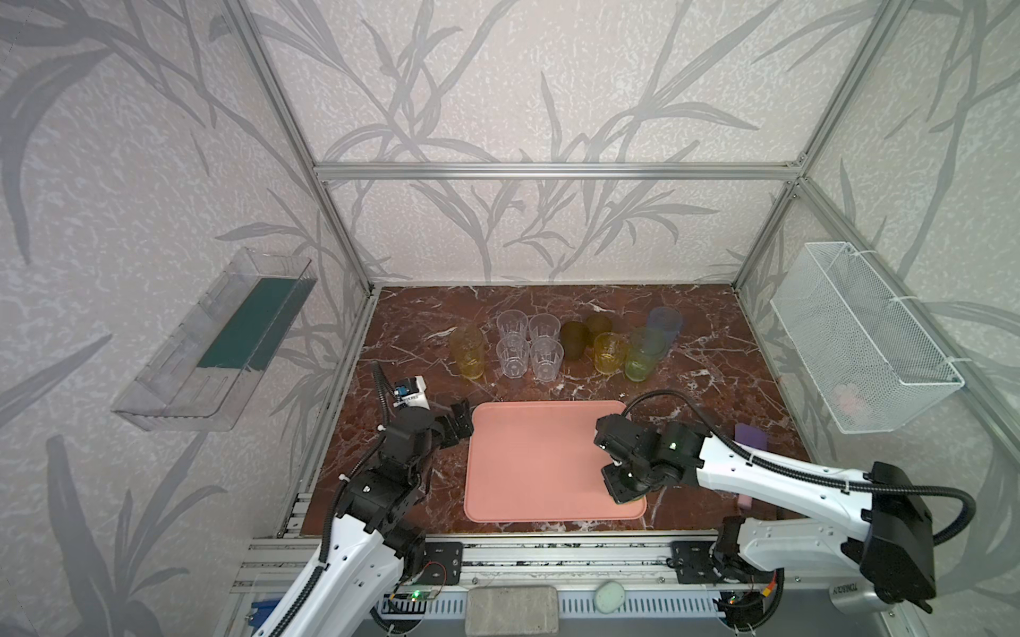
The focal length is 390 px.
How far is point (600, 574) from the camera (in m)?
0.744
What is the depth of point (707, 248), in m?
1.188
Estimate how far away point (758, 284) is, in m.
1.199
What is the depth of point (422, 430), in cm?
57.9
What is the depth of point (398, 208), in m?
1.075
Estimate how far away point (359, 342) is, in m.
1.125
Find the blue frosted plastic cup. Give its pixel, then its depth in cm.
(661, 323), 100.4 cm
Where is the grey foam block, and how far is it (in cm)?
(491, 610), 67.8 cm
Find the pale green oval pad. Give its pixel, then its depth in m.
(610, 595), 0.700 m
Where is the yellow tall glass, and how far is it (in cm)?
(465, 340), 108.6 cm
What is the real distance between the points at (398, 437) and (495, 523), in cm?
36.1
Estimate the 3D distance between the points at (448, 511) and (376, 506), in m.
0.327
